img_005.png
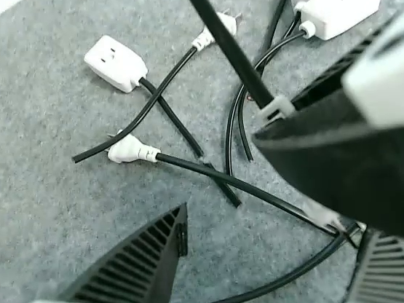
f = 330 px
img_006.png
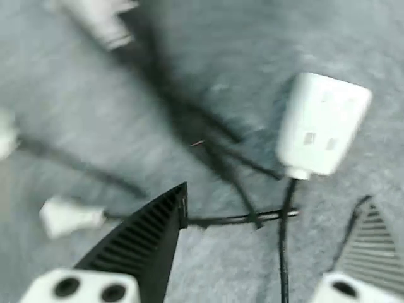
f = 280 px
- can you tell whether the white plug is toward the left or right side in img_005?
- left
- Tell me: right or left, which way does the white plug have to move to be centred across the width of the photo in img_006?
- left
